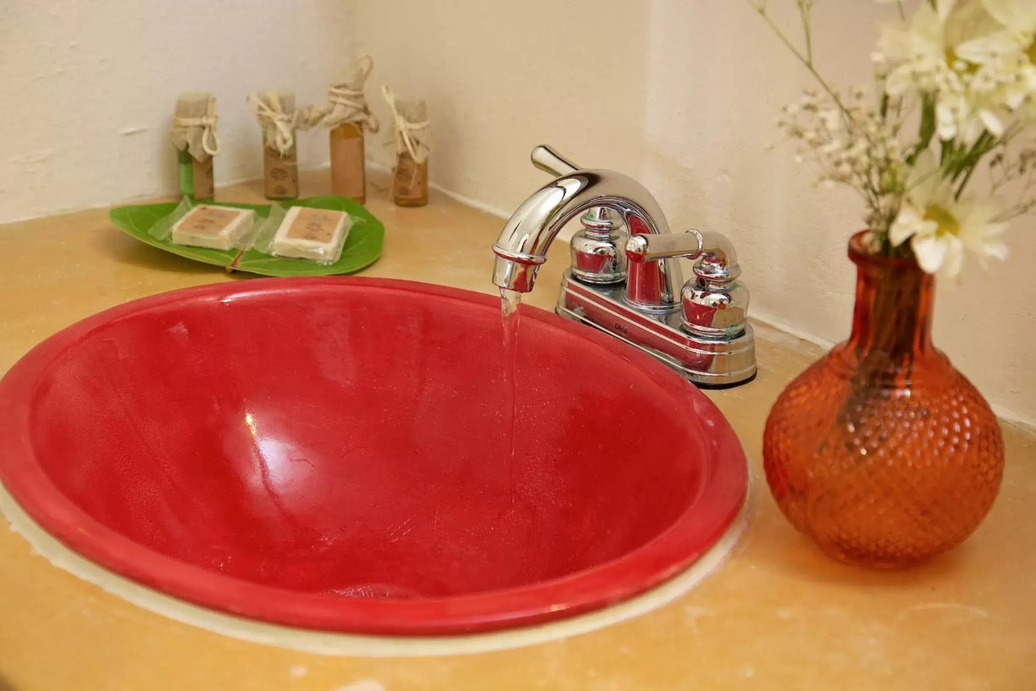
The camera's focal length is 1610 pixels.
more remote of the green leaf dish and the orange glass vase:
The green leaf dish
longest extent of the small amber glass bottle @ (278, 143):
8.1 cm
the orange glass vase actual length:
16.1 cm
